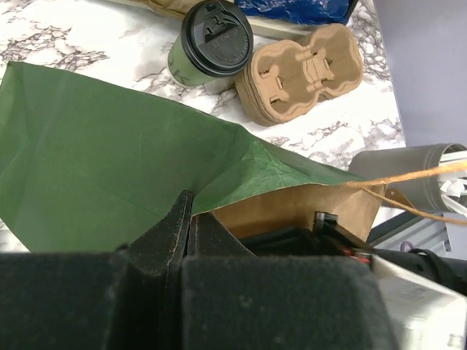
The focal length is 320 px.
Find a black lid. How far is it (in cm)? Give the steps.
Position in the image: (217, 33)
Endpoints: (217, 0), (217, 76)
Size in the image = 76 - 0 = 76 px
Actual size ~ 8.3 cm
Depth = focal length * actual size / size in the image = 320 * 8.3 / 76 = 34.9 cm
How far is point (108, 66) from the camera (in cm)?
42.0
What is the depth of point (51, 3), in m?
0.395
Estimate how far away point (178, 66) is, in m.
0.402
